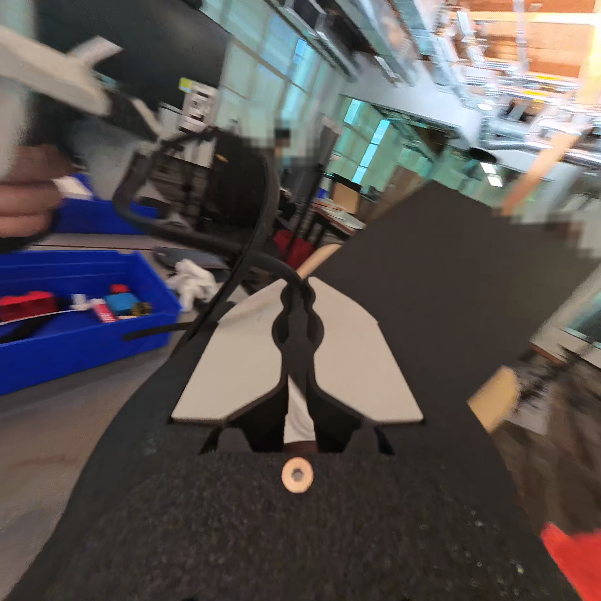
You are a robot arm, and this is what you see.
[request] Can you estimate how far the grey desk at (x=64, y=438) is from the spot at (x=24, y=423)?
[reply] about 0.052 m
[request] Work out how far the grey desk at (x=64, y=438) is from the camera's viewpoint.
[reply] about 0.326 m
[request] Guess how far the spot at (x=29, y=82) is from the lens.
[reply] about 0.095 m
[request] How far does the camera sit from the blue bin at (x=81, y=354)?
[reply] about 0.374 m
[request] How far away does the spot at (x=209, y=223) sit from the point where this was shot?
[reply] about 1.703 m
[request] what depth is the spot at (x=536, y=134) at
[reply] about 3.717 m
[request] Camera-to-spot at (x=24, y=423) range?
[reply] about 0.321 m
